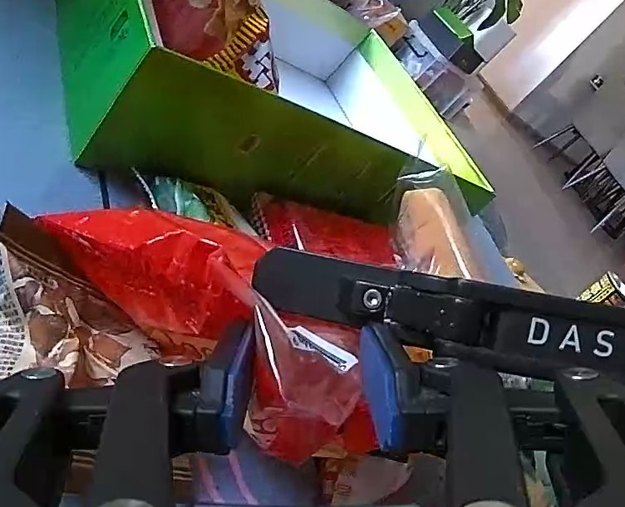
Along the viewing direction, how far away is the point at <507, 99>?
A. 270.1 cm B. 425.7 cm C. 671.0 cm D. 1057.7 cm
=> B.
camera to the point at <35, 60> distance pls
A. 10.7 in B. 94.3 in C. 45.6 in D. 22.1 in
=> A.
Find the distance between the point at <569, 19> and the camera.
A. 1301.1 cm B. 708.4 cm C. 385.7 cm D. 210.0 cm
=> C.
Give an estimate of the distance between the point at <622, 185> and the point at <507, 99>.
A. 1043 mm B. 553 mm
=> A.
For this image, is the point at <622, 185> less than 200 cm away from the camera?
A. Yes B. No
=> B.
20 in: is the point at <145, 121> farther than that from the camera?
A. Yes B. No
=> B.
